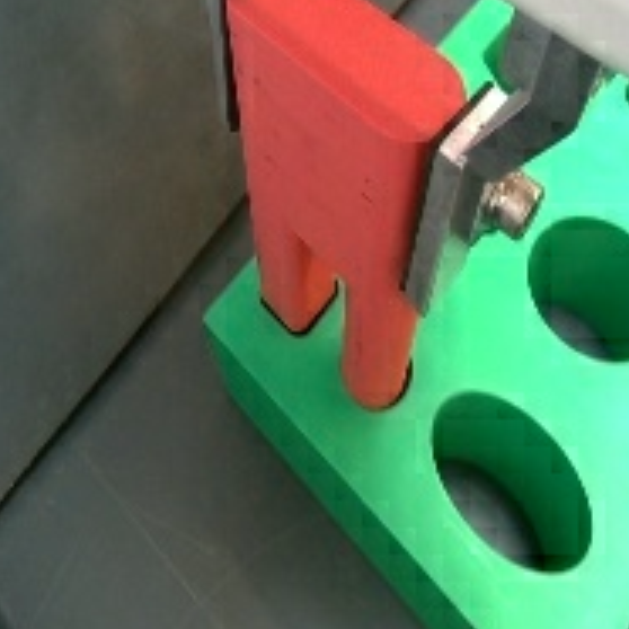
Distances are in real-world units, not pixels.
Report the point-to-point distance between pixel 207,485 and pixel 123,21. approximately 6.7 inches
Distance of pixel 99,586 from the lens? approximately 8.7 inches
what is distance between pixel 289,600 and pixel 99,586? approximately 3.1 inches
